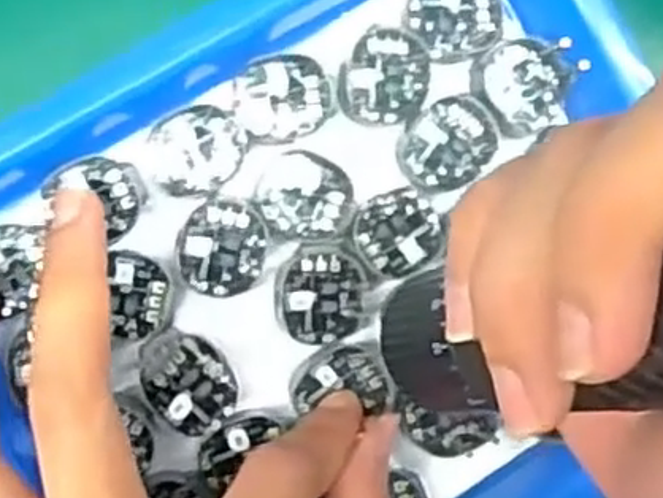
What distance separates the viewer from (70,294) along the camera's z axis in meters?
0.230

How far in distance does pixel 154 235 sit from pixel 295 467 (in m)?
0.079

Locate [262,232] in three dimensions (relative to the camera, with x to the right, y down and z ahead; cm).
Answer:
(-1.9, -0.5, 28.7)

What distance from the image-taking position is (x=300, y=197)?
0.290m

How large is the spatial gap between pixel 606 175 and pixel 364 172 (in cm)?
14.3

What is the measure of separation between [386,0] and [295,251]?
7.7 cm

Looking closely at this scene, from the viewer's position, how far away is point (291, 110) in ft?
0.952

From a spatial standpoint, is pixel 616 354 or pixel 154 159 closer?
pixel 616 354

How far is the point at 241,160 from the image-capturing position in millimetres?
286

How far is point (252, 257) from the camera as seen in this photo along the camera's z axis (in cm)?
28.6

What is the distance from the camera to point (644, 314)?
0.156 meters

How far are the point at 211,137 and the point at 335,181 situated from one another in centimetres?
3.7

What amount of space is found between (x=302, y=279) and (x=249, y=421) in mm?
42

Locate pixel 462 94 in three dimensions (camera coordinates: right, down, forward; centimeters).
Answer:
(3.8, -4.5, 30.0)

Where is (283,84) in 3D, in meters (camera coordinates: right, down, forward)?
(-0.014, -0.047, 0.289)

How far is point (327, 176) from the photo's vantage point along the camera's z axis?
0.292 meters

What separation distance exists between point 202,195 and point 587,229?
149 mm

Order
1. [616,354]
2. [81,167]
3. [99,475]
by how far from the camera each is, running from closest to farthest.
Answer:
[616,354] → [99,475] → [81,167]

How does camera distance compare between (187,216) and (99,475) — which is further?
(187,216)

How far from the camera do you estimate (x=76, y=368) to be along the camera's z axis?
22.5 cm

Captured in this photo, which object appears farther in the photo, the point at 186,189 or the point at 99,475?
the point at 186,189

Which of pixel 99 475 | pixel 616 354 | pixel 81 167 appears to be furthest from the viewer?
pixel 81 167

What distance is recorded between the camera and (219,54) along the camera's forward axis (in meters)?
0.292
